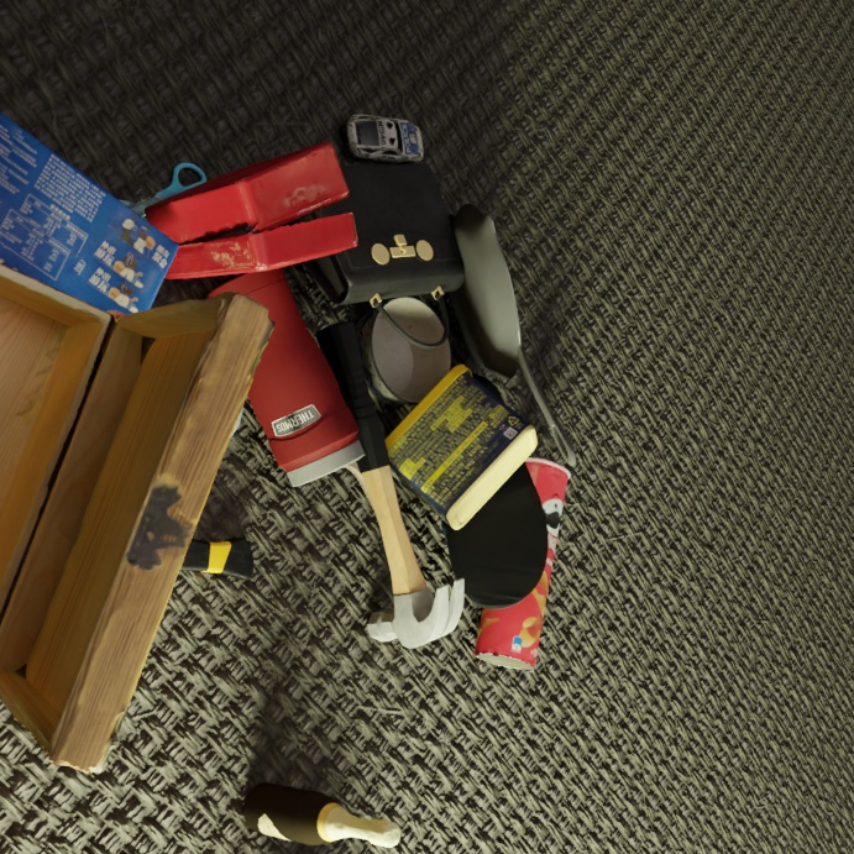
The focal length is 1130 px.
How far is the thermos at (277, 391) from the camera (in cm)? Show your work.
Edges: (240, 276), (327, 475)
True size across the line of sight ≈ 20.9 cm
Size in pixels = √((327 − 240)² + (475 − 276)²) = 217 px
Depth = focal length × true size ÷ size in pixels = 1130 × 20.9 ÷ 217 = 108.8 cm
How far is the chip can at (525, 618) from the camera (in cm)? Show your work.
Edges: (544, 458), (502, 666)
True size across the line of sight ≈ 23.9 cm
Size in pixels = √((544 − 502)² + (666 − 458)²) = 212 px
Depth = focal length × true size ÷ size in pixels = 1130 × 23.9 ÷ 212 = 127.4 cm
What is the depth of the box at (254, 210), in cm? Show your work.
Edges: (165, 276), (354, 217)
True size across the line of sight ≈ 17.8 cm
Size in pixels = √((354 − 165)² + (276 − 217)²) = 198 px
Depth = focal length × true size ÷ size in pixels = 1130 × 17.8 ÷ 198 = 101.6 cm
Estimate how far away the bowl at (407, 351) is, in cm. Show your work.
Edges: (407, 297), (407, 404)
True size across the line of sight ≈ 11.3 cm
Size in pixels = 404 − 297 = 107 px
Depth = focal length × true size ÷ size in pixels = 1130 × 11.3 ÷ 107 = 119.3 cm
